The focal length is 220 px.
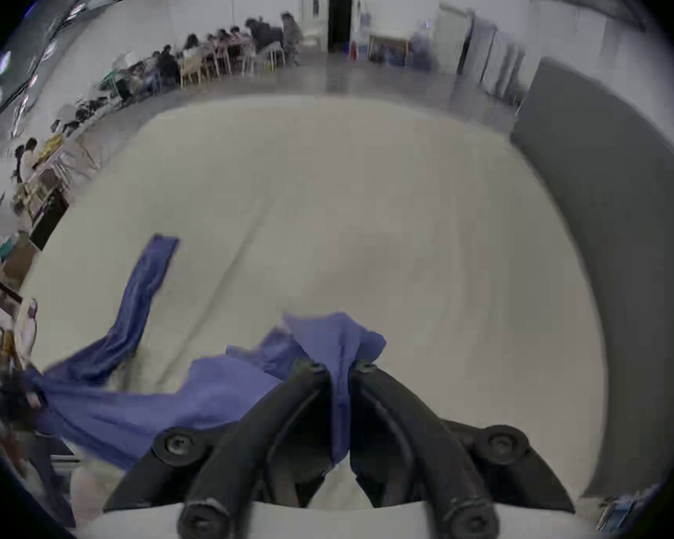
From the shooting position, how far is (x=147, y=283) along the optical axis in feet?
1.058

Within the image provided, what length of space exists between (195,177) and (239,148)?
0.158m

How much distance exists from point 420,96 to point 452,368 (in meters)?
3.526

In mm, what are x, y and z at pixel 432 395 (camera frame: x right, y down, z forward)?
(138, 186, 273)

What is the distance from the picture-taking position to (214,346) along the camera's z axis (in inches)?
11.56

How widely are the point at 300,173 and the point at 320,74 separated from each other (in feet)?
12.448

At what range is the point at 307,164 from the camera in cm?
50.6

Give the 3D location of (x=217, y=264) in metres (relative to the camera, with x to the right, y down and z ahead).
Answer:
(-0.213, -0.008, 0.361)

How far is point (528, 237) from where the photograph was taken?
43.0cm

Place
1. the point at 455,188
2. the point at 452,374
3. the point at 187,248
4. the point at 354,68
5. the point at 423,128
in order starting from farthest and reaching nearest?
the point at 354,68, the point at 423,128, the point at 455,188, the point at 187,248, the point at 452,374

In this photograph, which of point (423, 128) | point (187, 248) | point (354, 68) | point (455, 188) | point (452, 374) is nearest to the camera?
point (452, 374)

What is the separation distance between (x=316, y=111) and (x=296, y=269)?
677mm

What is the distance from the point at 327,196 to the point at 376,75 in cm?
428.1

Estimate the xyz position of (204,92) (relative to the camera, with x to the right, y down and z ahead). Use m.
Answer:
(-2.286, -2.972, 2.518)

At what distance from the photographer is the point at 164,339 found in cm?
28.8

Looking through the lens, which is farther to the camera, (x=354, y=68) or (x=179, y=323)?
(x=354, y=68)

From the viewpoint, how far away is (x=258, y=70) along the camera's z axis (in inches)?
116.53

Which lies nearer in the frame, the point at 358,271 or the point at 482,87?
the point at 358,271

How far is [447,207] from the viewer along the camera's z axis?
454mm

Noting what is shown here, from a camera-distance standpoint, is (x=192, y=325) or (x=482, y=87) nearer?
(x=192, y=325)

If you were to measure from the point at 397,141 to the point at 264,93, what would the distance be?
105.92 inches

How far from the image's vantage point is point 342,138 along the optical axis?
577 millimetres

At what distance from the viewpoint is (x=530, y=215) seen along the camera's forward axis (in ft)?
1.548
